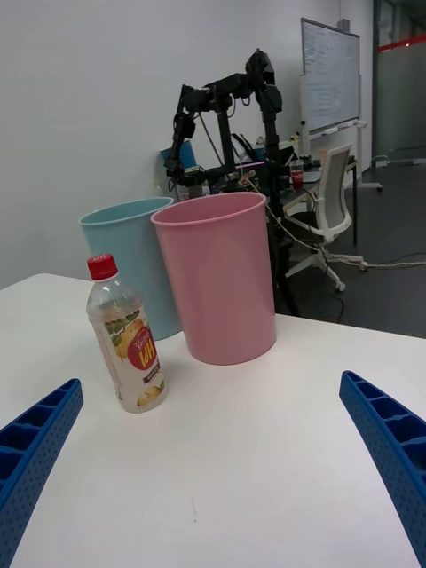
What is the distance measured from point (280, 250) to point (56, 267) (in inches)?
42.79

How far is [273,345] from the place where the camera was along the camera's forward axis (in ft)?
1.78

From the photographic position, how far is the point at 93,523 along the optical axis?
0.33 m

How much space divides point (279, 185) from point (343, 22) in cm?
482.3

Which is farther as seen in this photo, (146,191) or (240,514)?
(146,191)

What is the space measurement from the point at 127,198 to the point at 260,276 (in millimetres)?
1650

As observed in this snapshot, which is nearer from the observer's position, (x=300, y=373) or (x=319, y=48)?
(x=300, y=373)

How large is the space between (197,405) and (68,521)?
0.18 meters

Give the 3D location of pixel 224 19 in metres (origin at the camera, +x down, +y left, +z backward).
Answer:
(-1.942, -0.106, -2.492)

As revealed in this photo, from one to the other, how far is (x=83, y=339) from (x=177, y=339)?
0.20 metres

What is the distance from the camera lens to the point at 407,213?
3.54 meters

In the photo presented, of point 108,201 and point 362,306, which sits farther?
point 362,306

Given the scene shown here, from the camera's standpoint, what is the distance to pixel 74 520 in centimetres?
33.5

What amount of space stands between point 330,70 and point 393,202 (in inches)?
62.45

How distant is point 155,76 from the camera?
2031mm

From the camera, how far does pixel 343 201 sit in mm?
2433

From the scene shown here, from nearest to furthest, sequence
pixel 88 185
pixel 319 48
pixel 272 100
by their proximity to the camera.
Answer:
pixel 272 100, pixel 88 185, pixel 319 48

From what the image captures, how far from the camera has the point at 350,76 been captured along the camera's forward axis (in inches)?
155.27

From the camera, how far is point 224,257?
0.44m

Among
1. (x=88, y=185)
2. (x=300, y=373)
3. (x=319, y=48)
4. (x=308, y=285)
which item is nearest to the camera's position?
(x=300, y=373)

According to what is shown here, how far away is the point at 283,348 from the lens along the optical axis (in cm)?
53.0

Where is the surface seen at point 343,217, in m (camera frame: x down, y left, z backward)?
(-0.485, -0.946, -2.445)

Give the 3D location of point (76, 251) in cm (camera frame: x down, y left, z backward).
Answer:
(-17.7, 66.7, -175.0)
